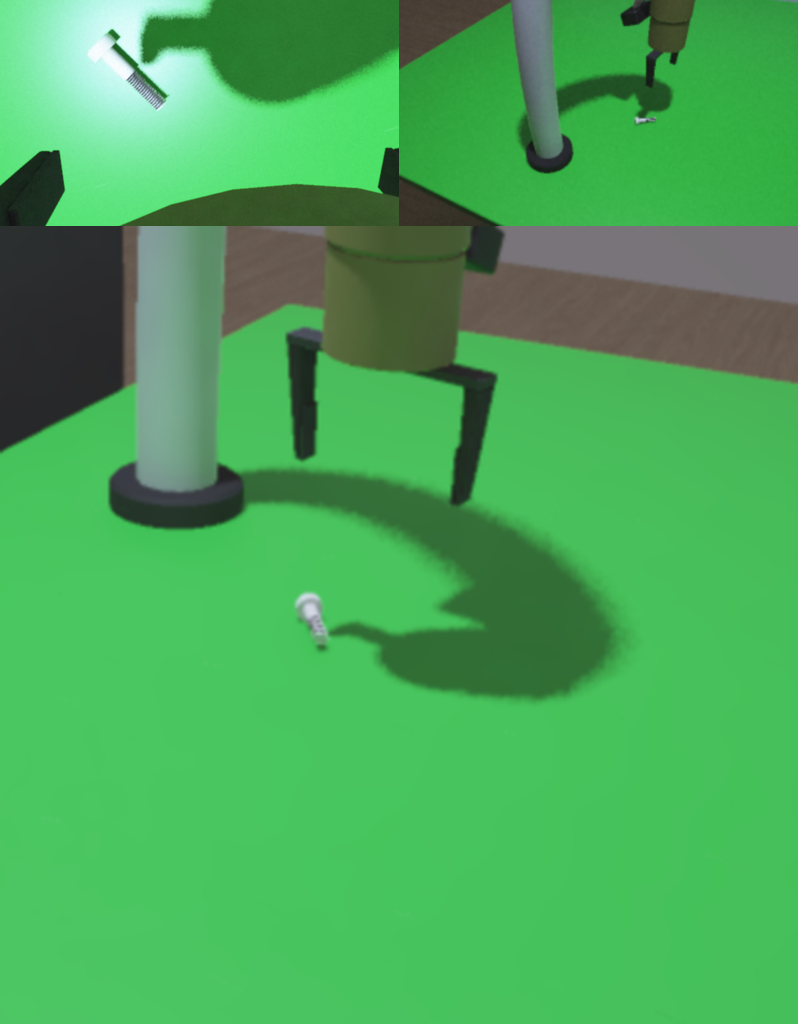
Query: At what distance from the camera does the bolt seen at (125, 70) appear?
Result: 19.9 cm
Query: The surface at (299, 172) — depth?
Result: 23.0 cm
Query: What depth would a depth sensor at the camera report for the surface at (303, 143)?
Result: 22.5 cm
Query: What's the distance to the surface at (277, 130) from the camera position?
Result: 22.2 cm
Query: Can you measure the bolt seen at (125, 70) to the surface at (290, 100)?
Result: 8.8 cm
